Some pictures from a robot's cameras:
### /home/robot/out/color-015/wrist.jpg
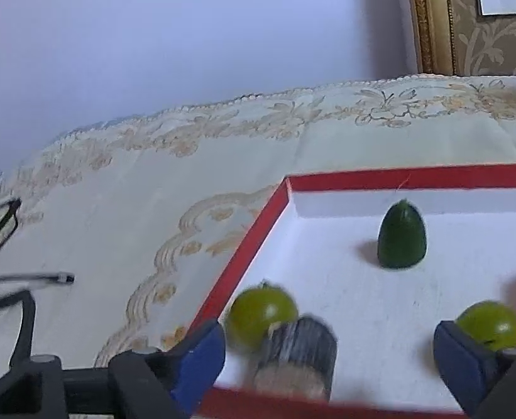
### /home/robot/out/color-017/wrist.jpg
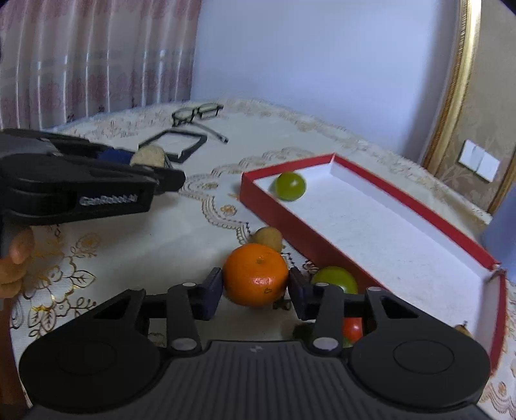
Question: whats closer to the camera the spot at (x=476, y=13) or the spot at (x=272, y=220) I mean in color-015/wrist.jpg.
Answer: spot at (x=272, y=220)

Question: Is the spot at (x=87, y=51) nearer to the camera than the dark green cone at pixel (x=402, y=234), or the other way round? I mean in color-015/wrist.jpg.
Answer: dark green cone at pixel (x=402, y=234)

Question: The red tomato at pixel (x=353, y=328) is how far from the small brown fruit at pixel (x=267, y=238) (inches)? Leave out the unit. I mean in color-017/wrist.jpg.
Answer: 3.9

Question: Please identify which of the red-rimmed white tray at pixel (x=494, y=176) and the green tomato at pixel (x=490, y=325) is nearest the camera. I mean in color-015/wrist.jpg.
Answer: green tomato

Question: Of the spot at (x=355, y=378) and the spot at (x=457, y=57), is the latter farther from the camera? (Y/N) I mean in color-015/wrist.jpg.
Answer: Y.

